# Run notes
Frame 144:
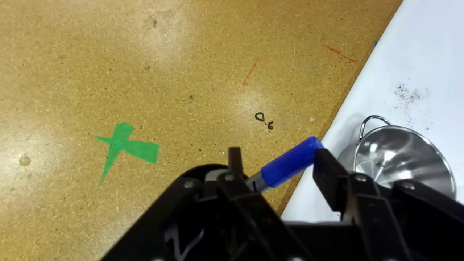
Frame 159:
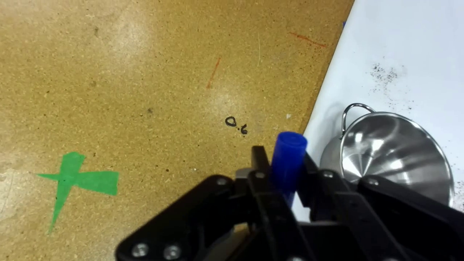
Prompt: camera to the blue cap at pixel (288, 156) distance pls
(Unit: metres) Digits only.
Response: 0.139

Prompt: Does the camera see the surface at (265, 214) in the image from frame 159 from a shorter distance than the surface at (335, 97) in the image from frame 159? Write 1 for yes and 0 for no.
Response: 1

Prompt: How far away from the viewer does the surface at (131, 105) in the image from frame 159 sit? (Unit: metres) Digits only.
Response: 0.292

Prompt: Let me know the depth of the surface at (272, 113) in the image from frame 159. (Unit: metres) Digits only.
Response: 0.314

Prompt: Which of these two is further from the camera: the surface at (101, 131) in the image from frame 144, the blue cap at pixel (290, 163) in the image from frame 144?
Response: surface at (101, 131) in the image from frame 144

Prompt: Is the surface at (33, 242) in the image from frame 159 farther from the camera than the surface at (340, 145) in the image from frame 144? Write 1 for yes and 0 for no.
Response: 0

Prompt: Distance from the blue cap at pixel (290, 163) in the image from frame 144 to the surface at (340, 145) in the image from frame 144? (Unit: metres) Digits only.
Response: 0.210

